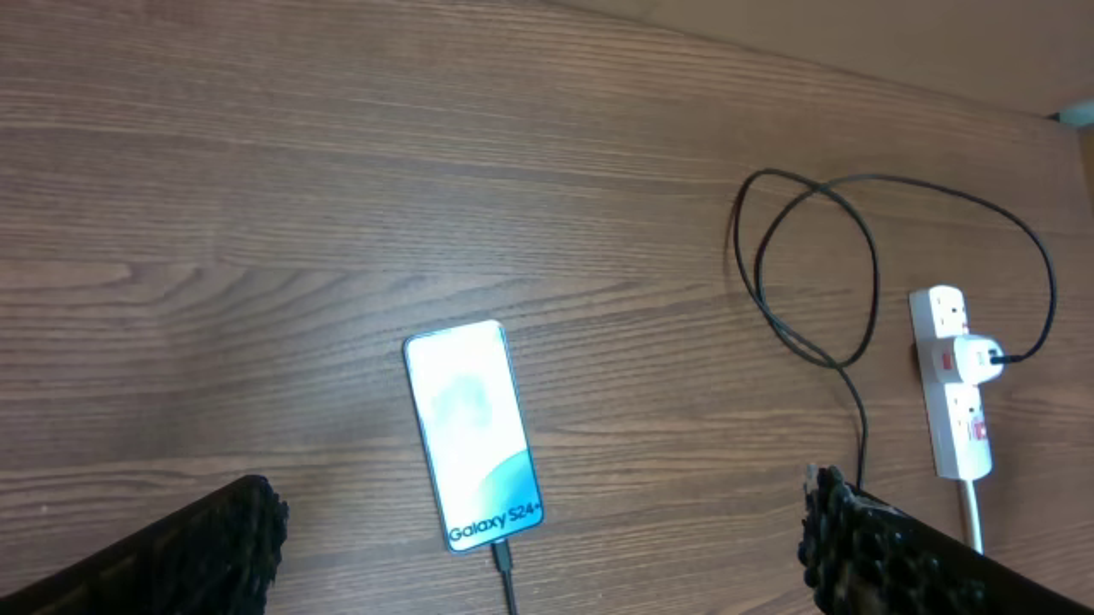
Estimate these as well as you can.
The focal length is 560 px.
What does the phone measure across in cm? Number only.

7.4

